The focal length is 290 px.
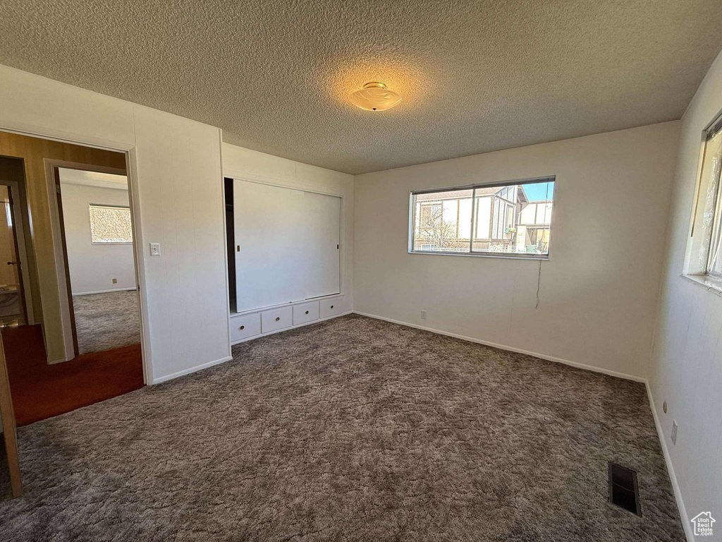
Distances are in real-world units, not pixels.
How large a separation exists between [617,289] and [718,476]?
7.36ft

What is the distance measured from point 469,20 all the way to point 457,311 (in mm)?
3299

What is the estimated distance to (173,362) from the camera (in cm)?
283

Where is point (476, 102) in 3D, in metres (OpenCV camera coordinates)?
(0.93, -1.35, 2.33)

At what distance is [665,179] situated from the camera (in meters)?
2.65

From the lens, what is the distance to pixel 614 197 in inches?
114

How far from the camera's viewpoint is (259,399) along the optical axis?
8.22 feet

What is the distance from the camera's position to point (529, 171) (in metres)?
3.39

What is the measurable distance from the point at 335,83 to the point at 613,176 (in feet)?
9.29

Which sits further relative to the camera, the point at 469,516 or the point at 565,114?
the point at 565,114

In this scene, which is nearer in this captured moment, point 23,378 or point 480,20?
point 480,20

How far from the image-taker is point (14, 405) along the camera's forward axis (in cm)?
238

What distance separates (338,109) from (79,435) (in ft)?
10.2

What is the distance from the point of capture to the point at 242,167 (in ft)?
11.9

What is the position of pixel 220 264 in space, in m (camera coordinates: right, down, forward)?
(-1.51, -0.07, 3.13)

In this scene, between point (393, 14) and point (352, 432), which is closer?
point (393, 14)

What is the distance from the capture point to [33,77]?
2010mm

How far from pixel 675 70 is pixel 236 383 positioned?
402 centimetres

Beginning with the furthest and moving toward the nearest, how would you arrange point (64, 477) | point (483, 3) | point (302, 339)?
point (302, 339)
point (64, 477)
point (483, 3)

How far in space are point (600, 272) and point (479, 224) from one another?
1396mm

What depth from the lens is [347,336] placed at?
4.09 meters

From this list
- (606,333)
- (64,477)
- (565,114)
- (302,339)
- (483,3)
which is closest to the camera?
(483,3)

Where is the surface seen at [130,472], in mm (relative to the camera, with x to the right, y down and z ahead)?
(-1350, 1177, 1701)
